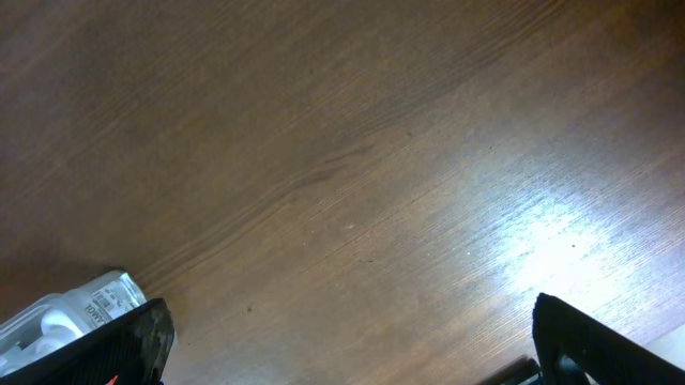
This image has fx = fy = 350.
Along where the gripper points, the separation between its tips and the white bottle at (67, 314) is 0.157 meters.
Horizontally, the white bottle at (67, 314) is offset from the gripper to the left.
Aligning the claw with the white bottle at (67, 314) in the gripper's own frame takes 0.241 meters to the left and 0.154 meters down.
